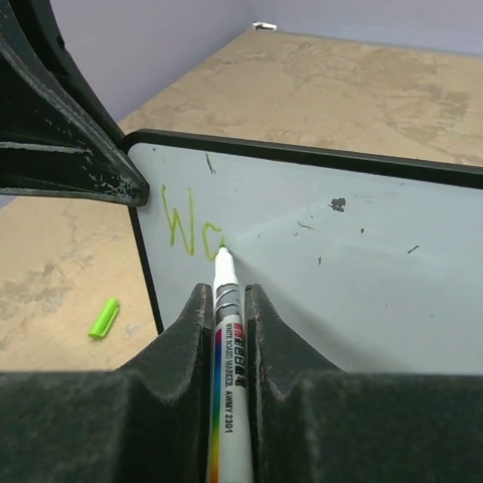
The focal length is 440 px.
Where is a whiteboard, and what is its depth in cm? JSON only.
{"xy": [430, 277], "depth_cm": 15.4}
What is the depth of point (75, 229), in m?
0.529
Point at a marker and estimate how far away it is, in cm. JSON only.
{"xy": [237, 462], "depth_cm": 8.1}
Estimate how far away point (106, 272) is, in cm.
46.6
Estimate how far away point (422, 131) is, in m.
0.477
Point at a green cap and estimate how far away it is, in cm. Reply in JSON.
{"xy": [104, 321], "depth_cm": 41.1}
